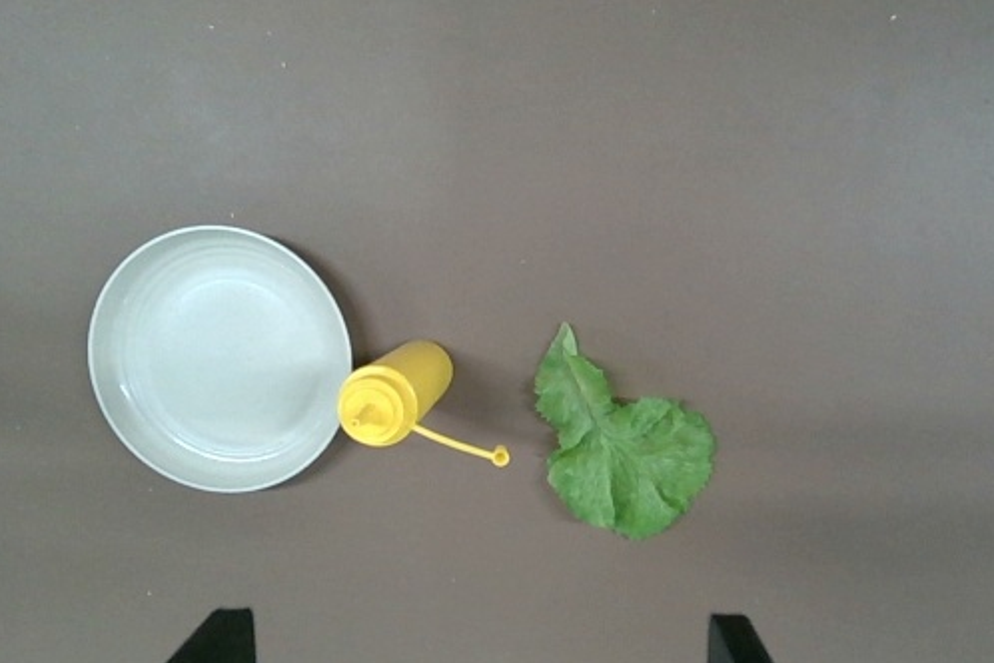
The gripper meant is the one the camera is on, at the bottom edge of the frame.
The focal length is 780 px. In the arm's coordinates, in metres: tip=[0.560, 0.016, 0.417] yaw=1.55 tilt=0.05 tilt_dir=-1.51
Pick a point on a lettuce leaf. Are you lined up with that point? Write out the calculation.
Lettuce leaf: pixel (629, 466)
Where the gripper would land: (546, 364)
Error right in the image: about 0.061 m
Error up in the image: about -0.077 m
Image right, in the arm's axes = (cos(yaw), sin(yaw)) = (cos(1.55), sin(1.55)) = (0.021, 1.000)
Image up, in the arm's axes = (-sin(yaw), cos(yaw)) = (-1.000, 0.021)
Move = error right * image right + error up * image up = 0.061 * (0.021, 1.000) + (-0.077) * (-1.000, 0.021) = (0.078, 0.059) m
Goal = tip + move = (0.560, 0.016) + (0.078, 0.059) = (0.638, 0.075) m
Length of the move = sqrt(0.078^2 + 0.059^2) = 0.098 m
Lined up (within 0.02 m)? 0.098 >= 0.02, so no
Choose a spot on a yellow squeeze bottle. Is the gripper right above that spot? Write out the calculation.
Yellow squeeze bottle: pixel (386, 396)
Where the gripper would land: (546, 364)
Error right in the image: about -0.086 m
Error up in the image: about 0.001 m
Image right, in the arm's axes = (cos(yaw), sin(yaw)) = (cos(1.55), sin(1.55)) = (0.021, 1.000)
Image up, in the arm's axes = (-sin(yaw), cos(yaw)) = (-1.000, 0.021)
Move = error right * image right + error up * image up = -0.086 * (0.021, 1.000) + 0.001 * (-1.000, 0.021) = (-0.003, -0.086) m
Goal = tip + move = (0.560, 0.016) + (-0.003, -0.086) = (0.557, -0.070) m
Length of the move = sqrt((-0.003)^2 + (-0.086)^2) = 0.086 m
Lined up (within 0.02 m)? 0.086 >= 0.02, so no
